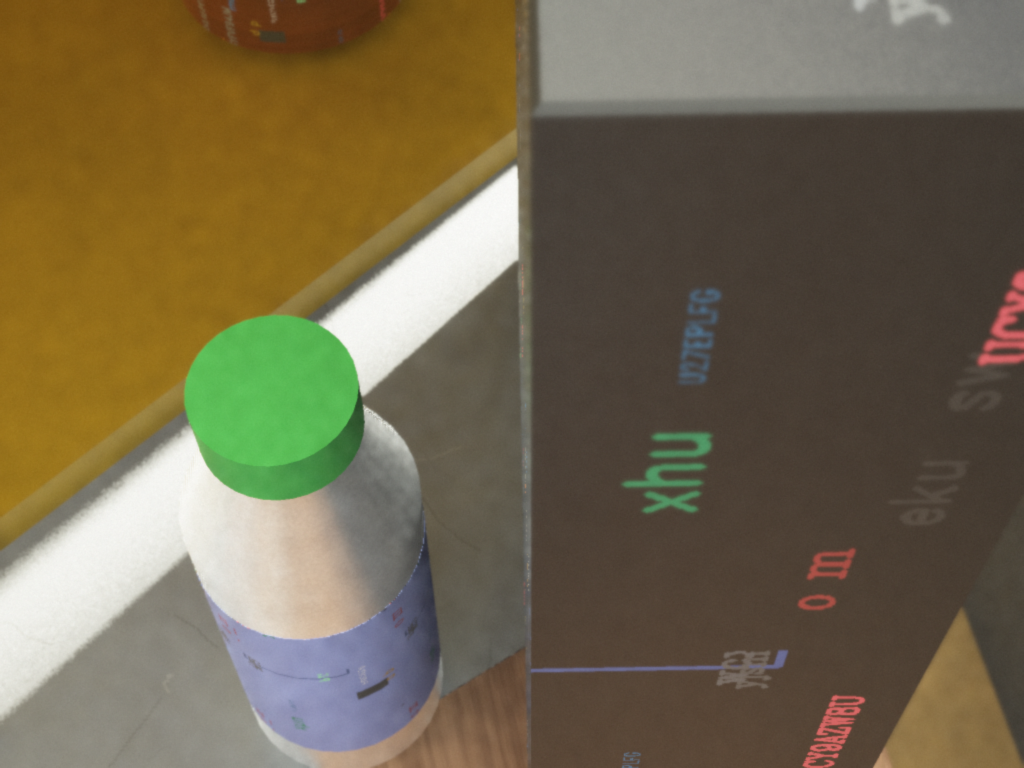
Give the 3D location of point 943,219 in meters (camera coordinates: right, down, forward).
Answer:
(0.036, -0.014, 0.144)

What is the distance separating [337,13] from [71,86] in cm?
8.0

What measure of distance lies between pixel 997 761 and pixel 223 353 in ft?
3.90

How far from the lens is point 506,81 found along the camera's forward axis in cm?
49.7

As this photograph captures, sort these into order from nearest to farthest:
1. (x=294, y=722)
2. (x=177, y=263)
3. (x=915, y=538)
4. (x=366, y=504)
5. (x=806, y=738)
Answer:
(x=915, y=538) < (x=806, y=738) < (x=366, y=504) < (x=294, y=722) < (x=177, y=263)

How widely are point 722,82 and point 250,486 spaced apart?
0.18m

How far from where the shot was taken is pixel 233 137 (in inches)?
19.20

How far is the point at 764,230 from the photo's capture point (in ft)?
0.48

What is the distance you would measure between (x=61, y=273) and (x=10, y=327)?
0.066ft

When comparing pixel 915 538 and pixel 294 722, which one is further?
pixel 294 722

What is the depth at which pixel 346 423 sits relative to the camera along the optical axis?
0.974ft

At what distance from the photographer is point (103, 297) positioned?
0.46 meters

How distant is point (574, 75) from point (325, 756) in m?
0.29

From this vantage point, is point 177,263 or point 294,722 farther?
point 177,263

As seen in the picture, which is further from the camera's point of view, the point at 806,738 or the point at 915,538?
the point at 806,738

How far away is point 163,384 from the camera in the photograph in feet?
1.47

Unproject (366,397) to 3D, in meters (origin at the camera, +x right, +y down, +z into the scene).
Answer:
(-0.038, 0.004, 0.461)

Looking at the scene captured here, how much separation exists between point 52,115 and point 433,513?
162 millimetres

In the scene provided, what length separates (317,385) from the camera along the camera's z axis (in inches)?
11.83

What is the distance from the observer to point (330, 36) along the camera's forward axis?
19.37 inches

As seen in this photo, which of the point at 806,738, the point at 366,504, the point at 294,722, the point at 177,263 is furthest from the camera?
the point at 177,263

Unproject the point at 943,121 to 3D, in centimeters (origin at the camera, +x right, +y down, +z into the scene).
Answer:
(3.3, -2.0, 13.3)

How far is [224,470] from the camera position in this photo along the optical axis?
29.9 cm
